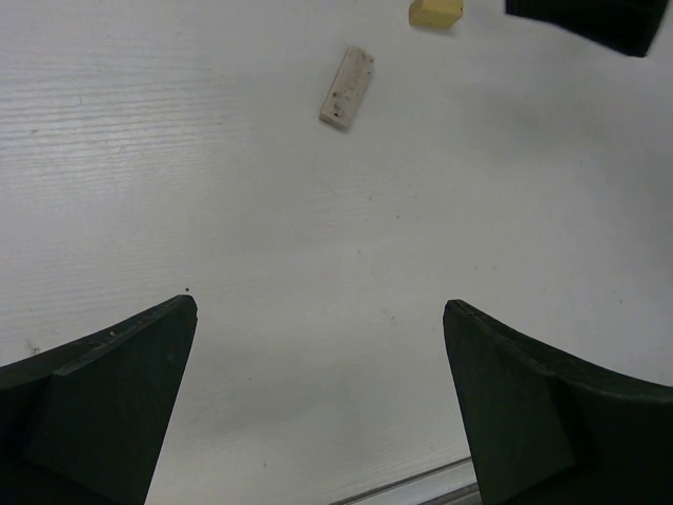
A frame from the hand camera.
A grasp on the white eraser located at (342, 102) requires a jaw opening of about 2.0 cm.
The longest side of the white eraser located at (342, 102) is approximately 5.6 cm.
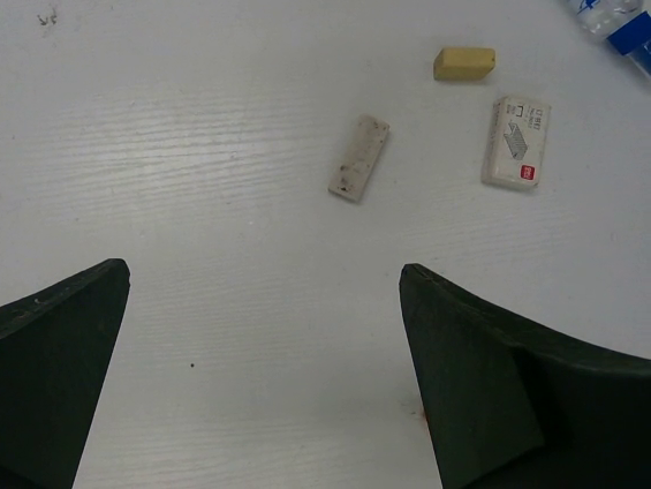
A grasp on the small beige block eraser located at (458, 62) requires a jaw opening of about 2.1 cm.
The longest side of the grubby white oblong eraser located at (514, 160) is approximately 5.7 cm.
